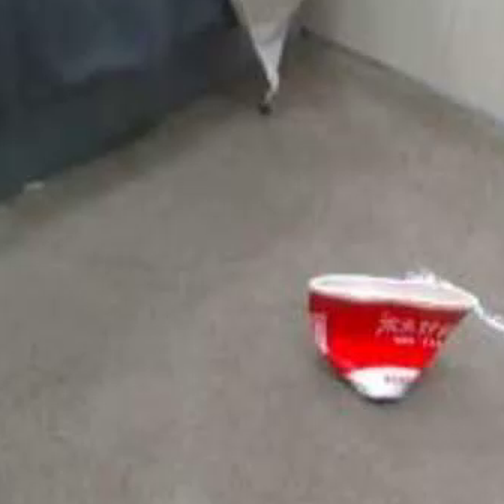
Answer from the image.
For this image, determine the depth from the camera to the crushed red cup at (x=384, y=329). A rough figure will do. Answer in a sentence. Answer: The crushed red cup at (x=384, y=329) sits about 71 centimeters away.
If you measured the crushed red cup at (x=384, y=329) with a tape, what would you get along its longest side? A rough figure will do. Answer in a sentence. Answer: My estimate is 13 centimeters.
